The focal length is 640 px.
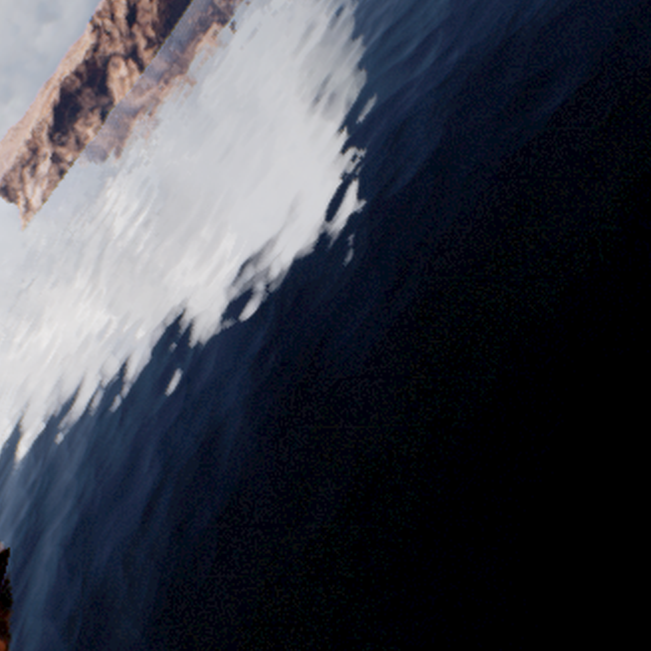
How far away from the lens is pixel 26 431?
62.6 m

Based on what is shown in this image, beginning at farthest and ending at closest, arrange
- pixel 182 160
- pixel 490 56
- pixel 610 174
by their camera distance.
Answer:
1. pixel 182 160
2. pixel 490 56
3. pixel 610 174

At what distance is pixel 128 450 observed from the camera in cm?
4149

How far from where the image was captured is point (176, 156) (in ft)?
253

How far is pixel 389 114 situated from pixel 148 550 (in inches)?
1110

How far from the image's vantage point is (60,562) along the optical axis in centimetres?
4020

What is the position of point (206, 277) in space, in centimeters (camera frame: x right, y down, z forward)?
(-892, -361, 4753)

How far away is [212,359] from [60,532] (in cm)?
1629

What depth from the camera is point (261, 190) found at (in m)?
48.4

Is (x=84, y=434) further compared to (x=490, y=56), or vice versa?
(x=84, y=434)

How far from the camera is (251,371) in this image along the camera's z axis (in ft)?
113

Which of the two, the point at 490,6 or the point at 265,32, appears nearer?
the point at 490,6

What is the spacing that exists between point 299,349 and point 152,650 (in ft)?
49.3

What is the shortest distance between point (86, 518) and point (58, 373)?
27.9 m

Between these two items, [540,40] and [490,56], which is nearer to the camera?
[540,40]

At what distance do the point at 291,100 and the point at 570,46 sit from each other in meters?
30.3

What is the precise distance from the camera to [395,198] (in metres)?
32.8

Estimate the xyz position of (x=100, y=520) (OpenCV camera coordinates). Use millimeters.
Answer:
(-13784, 11905, 39135)

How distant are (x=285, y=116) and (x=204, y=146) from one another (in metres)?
18.7

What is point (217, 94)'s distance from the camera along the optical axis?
77779mm

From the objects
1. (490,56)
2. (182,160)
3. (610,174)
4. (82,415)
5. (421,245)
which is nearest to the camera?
(610,174)

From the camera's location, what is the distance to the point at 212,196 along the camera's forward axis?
5733cm

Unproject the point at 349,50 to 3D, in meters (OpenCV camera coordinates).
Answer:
(1.87, -21.71, 50.15)
